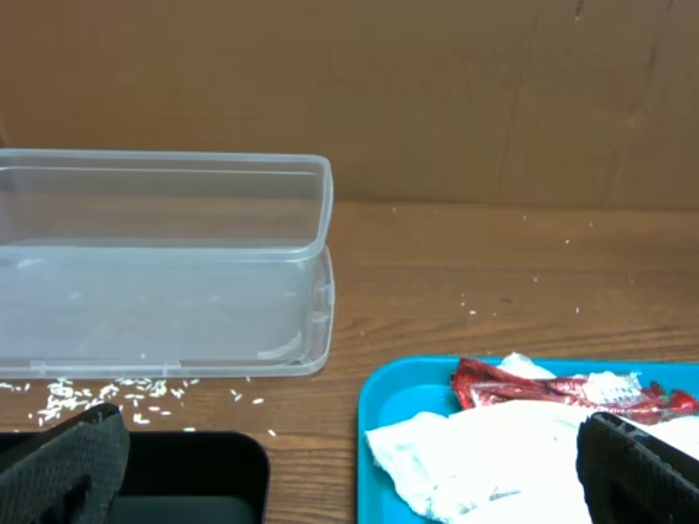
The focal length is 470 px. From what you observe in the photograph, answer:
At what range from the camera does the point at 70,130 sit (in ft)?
1.823

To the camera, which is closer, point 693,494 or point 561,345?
point 693,494

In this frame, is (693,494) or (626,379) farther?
(626,379)

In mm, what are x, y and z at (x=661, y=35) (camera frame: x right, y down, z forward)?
(342, -248, 507)

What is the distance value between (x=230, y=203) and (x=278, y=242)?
6.0cm

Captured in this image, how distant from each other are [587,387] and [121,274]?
30.4 cm

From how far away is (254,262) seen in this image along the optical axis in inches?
10.98

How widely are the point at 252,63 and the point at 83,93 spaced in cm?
19.6

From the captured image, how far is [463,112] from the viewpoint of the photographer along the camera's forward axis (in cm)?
54.8

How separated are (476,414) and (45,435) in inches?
9.57

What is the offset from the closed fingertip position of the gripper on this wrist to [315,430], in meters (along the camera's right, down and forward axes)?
(-0.022, 0.073, 0.205)

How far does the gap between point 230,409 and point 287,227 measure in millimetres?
191

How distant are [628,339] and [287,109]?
0.417 metres

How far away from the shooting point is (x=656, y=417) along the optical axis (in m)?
0.288

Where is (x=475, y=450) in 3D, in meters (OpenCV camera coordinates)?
(0.069, 0.103, 0.256)

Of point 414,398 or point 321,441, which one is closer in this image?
point 321,441

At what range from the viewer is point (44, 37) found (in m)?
0.502

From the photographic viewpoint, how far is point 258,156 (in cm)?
41.7

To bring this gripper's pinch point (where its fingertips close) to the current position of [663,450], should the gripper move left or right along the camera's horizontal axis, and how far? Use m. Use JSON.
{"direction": "right", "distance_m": 0.050}

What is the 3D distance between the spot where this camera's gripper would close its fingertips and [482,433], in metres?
0.195

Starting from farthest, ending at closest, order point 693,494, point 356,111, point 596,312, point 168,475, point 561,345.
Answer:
point 356,111, point 596,312, point 561,345, point 168,475, point 693,494

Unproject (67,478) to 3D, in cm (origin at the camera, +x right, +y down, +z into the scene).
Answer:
(-4.6, 3.5, 7.7)

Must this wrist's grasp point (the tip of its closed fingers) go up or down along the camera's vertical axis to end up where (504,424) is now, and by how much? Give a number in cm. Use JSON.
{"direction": "down", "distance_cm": 5.8}

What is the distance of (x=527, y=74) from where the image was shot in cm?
52.7

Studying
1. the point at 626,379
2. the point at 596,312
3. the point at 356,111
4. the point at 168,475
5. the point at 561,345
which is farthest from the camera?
the point at 356,111

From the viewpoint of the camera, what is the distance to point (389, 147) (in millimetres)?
570

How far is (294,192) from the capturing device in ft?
1.399
